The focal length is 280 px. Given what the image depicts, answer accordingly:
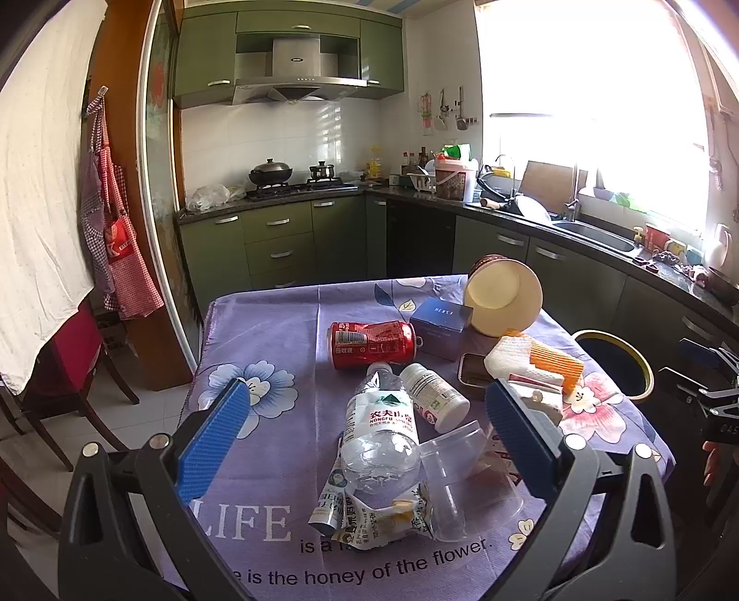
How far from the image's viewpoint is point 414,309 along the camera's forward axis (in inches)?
20.80

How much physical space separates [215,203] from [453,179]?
1518 mm

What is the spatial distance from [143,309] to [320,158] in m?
1.796

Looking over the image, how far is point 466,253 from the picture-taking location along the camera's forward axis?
4.058 feet

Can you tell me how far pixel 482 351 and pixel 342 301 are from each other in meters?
0.280

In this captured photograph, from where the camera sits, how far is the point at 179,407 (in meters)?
1.120

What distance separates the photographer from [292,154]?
6.594 ft

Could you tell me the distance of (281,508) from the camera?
0.672 ft

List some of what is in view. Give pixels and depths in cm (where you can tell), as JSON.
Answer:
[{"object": "desk", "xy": [268, 333], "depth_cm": 46.2}, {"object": "crumpled wrapper", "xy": [370, 513], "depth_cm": 17.0}, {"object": "clear plastic cup", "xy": [462, 481]}, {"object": "clear water bottle", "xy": [384, 430]}]

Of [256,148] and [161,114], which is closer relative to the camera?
[161,114]

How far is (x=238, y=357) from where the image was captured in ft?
1.327

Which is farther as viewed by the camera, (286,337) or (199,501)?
(286,337)

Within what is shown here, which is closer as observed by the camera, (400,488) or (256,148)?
(400,488)

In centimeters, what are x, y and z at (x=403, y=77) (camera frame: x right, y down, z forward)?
(30.2, -186.2, 179.3)

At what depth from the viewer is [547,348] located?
1.156 ft

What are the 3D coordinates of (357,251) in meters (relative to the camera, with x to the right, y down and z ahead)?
(-0.070, -0.375, 2.063)

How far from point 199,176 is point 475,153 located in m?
1.992

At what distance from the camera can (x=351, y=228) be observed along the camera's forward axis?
1.965 metres
